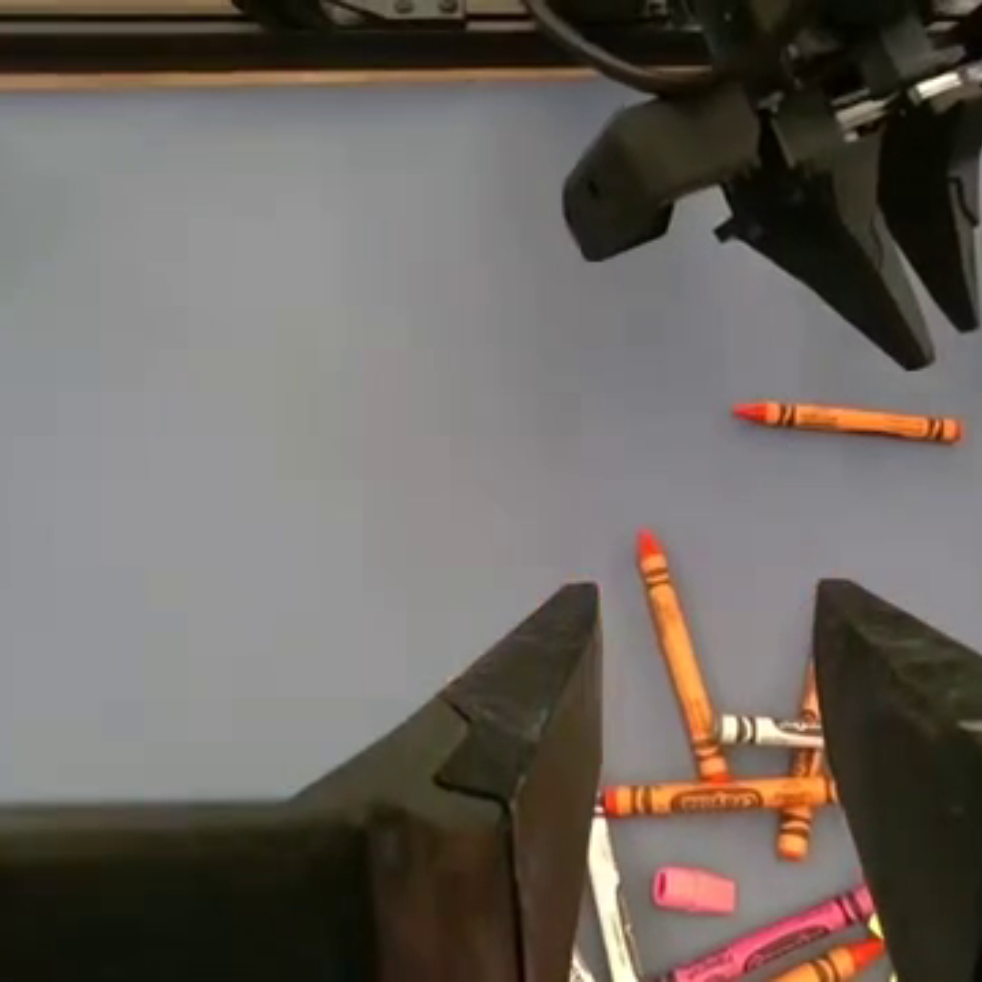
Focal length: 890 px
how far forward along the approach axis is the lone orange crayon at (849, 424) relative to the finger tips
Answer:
Approximately 24.3 cm.
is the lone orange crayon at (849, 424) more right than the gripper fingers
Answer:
Yes.
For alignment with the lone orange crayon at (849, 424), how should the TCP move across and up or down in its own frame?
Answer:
Right 8.0 cm and down 4.4 cm.
